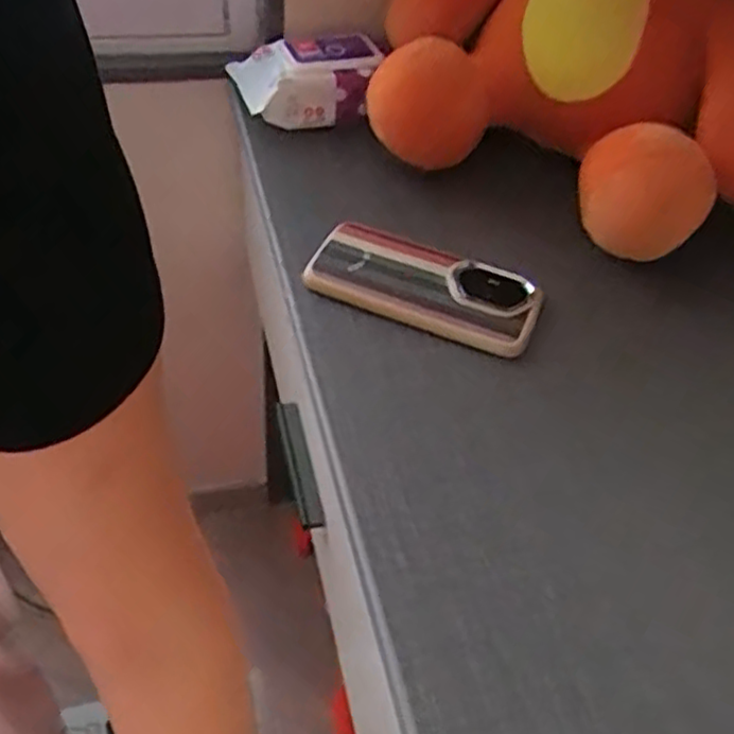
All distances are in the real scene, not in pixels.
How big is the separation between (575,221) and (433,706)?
1.174 feet

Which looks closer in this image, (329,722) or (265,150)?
(265,150)

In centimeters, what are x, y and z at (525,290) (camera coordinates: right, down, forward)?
(10.9, -5.3, 51.3)

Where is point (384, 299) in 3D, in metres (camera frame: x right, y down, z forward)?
(0.012, -0.047, 0.516)

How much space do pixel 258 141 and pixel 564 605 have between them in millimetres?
406

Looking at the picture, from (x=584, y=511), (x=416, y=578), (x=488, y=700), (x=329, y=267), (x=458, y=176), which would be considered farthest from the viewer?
(x=458, y=176)

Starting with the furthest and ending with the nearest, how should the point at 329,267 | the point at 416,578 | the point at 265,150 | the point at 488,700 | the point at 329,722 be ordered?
the point at 329,722 > the point at 265,150 > the point at 329,267 > the point at 416,578 > the point at 488,700

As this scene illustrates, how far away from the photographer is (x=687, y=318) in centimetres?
56.2

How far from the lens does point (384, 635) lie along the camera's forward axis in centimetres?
38.0

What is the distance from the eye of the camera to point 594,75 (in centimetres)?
48.1

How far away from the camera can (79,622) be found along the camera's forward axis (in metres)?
0.30

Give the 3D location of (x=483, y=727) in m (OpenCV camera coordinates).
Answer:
(0.056, 0.174, 0.361)

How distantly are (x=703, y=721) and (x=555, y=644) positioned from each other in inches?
3.16

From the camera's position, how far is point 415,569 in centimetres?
41.7

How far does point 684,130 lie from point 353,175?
258 mm

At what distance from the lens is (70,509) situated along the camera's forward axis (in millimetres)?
249

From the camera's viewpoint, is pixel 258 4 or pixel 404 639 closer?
pixel 404 639

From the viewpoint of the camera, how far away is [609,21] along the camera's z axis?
424 mm

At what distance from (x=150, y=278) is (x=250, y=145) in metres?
0.39

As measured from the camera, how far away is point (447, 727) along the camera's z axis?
1.171 ft

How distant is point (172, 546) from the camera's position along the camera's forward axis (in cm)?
28.4

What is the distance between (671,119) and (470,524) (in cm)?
28.5

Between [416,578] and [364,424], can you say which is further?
[364,424]
